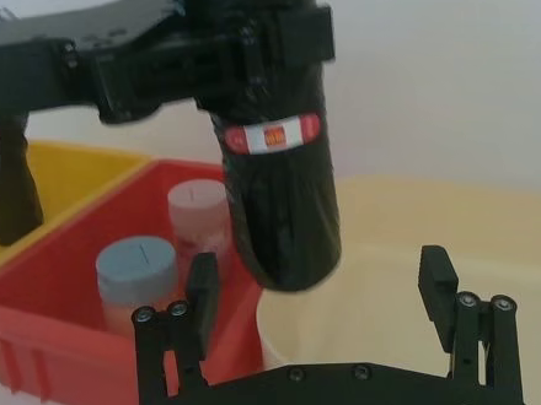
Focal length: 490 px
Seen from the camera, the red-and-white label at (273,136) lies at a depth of 16.3 centimetres.
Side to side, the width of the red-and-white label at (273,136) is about 1.1 centimetres.
